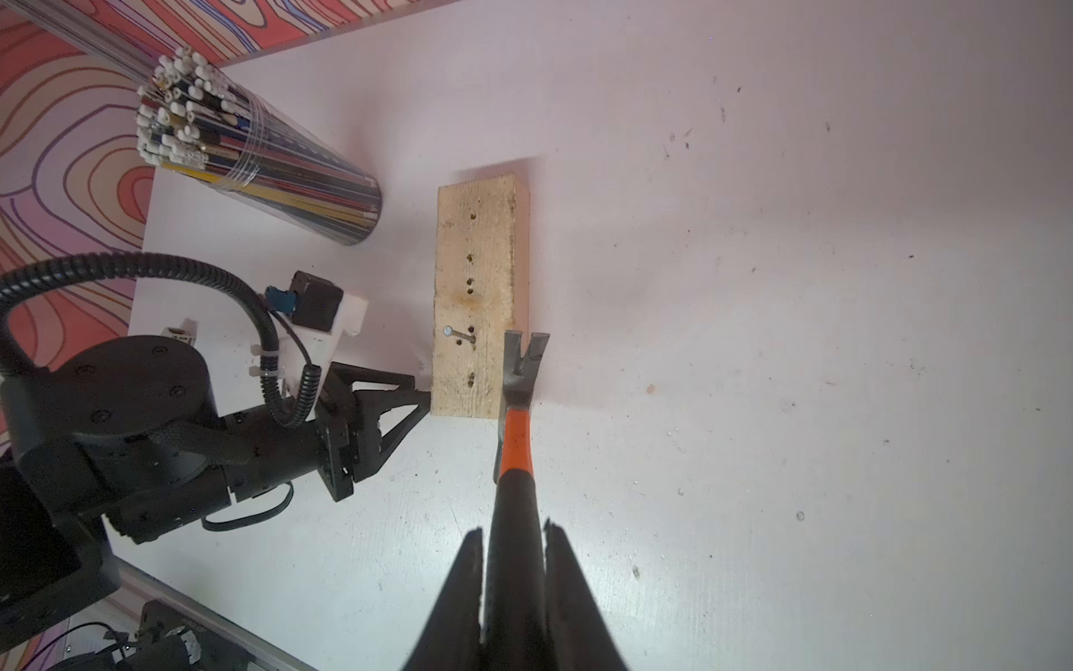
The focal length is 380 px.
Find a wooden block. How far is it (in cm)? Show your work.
Pixel: (482, 229)
Endpoints: (478, 417), (484, 179)
Apparent size = √((484 - 478)² + (417 - 179)²) = 238 px
Actual size ≈ 20.0 cm
Depth = focal length · actual size / apparent size = 380 · 20.0 / 238 = 31.9 cm
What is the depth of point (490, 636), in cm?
6.3
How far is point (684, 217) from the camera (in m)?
0.315
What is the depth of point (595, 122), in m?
0.353
